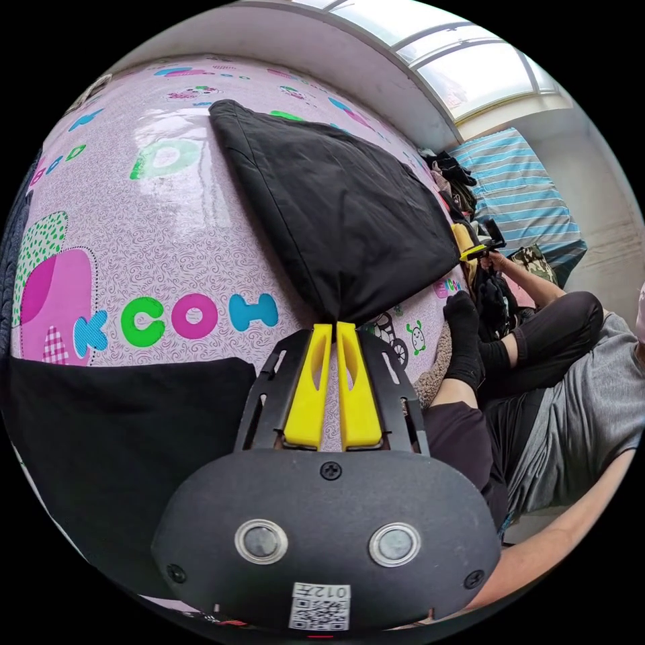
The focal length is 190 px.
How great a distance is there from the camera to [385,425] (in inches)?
2.58

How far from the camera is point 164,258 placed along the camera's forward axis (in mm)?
150

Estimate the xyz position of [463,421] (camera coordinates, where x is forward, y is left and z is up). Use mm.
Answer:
(256, -241, -161)

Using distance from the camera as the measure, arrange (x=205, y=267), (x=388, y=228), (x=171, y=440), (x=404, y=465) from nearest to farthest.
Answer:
(x=404, y=465) < (x=171, y=440) < (x=205, y=267) < (x=388, y=228)

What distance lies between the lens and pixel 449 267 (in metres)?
0.518

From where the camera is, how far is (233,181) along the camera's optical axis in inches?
8.05

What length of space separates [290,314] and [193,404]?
0.480ft

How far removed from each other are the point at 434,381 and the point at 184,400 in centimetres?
40.0

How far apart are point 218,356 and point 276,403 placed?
0.131m

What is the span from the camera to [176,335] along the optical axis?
152 millimetres

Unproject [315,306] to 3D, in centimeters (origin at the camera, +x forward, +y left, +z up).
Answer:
(21.4, 1.2, 2.7)

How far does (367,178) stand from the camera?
0.329 m

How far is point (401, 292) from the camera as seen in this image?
1.047 ft

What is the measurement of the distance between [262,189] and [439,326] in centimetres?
50.7

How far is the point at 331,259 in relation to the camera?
22.5cm

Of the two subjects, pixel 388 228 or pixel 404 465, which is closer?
pixel 404 465

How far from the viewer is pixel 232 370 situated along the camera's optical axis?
0.530ft

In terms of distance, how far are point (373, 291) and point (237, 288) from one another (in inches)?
7.26

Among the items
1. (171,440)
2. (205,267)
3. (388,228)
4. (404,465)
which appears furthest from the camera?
(388,228)

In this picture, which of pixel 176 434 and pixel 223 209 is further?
pixel 223 209

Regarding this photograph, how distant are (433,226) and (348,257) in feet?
1.486

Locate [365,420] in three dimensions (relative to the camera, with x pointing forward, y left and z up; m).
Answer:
(0.068, -0.015, -0.035)

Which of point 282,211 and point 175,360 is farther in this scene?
point 282,211
